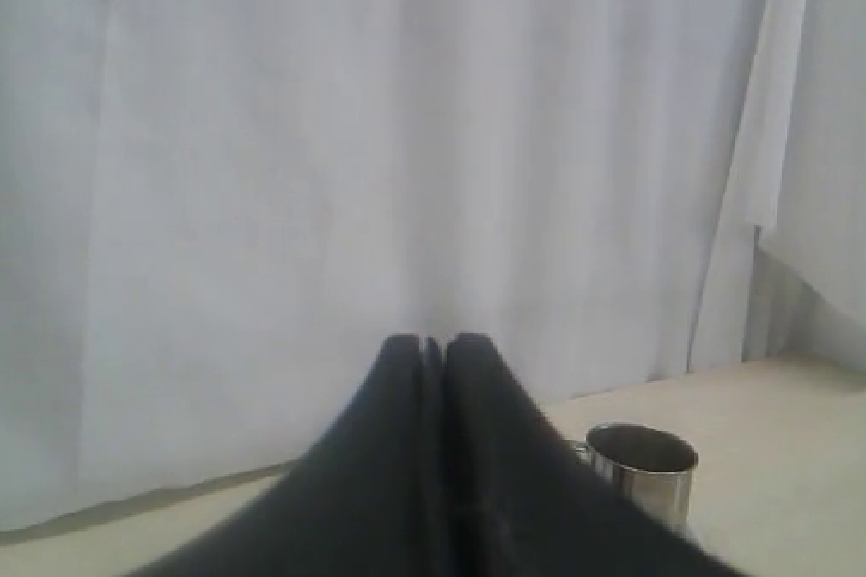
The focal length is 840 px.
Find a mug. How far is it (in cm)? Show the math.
Location: (648, 462)
Endpoints: (597, 426), (689, 494)
Span in pixels = sqrt((689 - 597)^2 + (494 - 426)^2) = 114 px
True span ≈ 8.6 cm
Depth = focal length * true span / span in pixels = 840 * 8.6 / 114 = 63.4 cm
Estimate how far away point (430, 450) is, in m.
0.09
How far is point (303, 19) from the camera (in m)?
0.68
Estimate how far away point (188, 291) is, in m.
0.66
